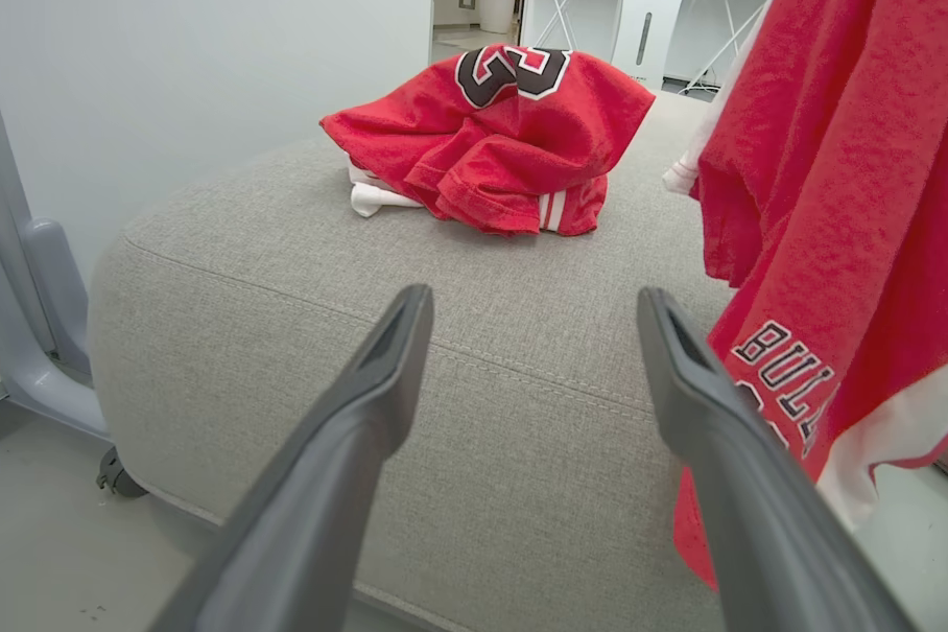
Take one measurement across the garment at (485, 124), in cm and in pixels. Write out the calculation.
Real span ≈ 12.0 cm
Edge pixels: (475, 227), (493, 45)
Span in pixels = sqrt((493 - 475)^2 + (227 - 45)^2) = 183 px
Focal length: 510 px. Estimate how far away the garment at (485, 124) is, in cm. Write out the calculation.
Depth = focal length * real span / span in pixels = 510 * 12.0 / 183 = 33.4 cm
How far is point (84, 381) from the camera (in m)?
0.534
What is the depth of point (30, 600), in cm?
40.4
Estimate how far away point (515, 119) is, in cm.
34.3
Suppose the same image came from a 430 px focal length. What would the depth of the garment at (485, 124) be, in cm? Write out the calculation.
Depth = focal length * real span / span in pixels = 430 * 12.0 / 183 = 28.2 cm
